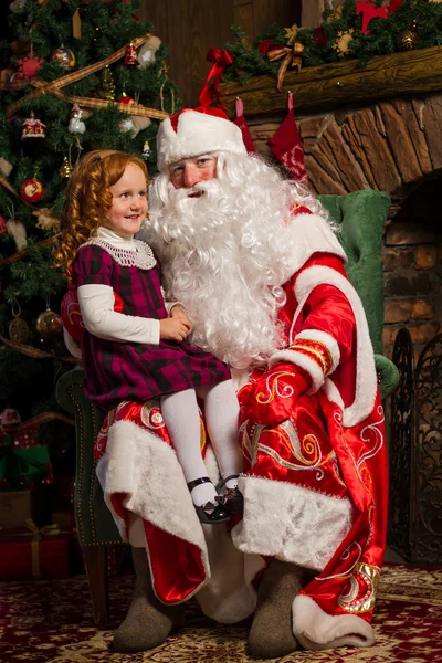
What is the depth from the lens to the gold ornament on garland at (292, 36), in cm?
394.9
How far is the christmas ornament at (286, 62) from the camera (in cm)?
396.3
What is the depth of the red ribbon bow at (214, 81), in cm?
408.6
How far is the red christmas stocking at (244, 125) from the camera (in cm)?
381.8
